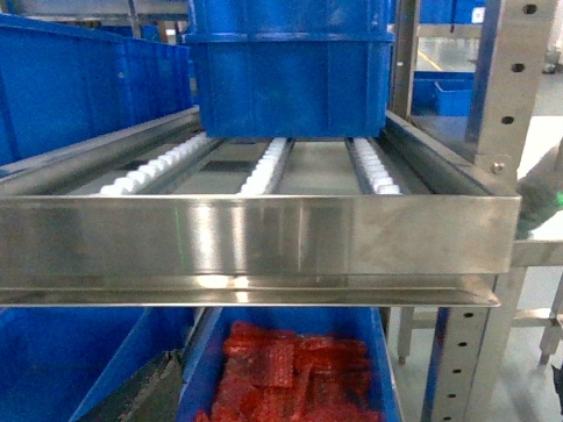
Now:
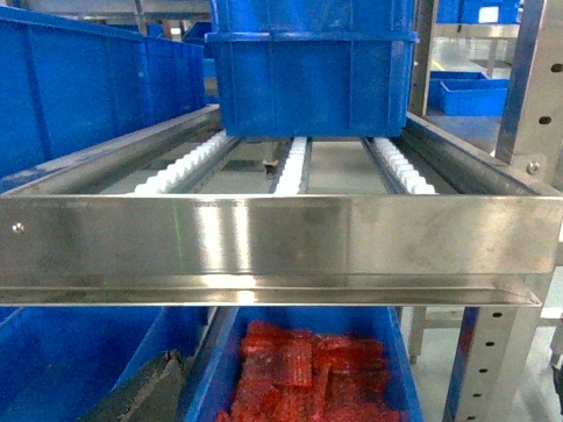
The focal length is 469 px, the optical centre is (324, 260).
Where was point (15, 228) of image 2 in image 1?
out of view
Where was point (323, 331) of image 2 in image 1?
[307, 332]
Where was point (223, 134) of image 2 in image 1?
[204, 135]
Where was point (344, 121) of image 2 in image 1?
[323, 122]
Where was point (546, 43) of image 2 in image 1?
[505, 43]
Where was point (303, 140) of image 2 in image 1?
[281, 140]
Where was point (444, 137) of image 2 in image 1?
[418, 138]
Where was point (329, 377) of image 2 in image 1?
[311, 377]
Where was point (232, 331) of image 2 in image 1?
[214, 332]
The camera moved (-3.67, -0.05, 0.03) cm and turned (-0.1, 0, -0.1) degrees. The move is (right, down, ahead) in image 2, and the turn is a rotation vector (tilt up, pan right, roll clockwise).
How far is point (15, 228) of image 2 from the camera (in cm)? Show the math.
Same point in image 1: out of view, so can't triangulate
Depth by eye ≈ 36.9 cm
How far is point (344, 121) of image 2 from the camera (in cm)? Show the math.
Same point in image 1: (323, 122)
Lens distortion: small
With the camera's turn undone = (323, 122) rotated by (0.1, 0, 0.1) degrees = (323, 121)
Disparity in x = 323 - 344 = -21 px
Pixels from centre = 323 - 324 = -1 px
Depth = (focal length · move right - pixels from centre · move ahead) / disparity = (469 · (-3.67) - (-1) · 0.03) / (-21) = (-1721.23 - (-0.03)) / (-21) = -1721.2 / (-21) = 82.0 cm
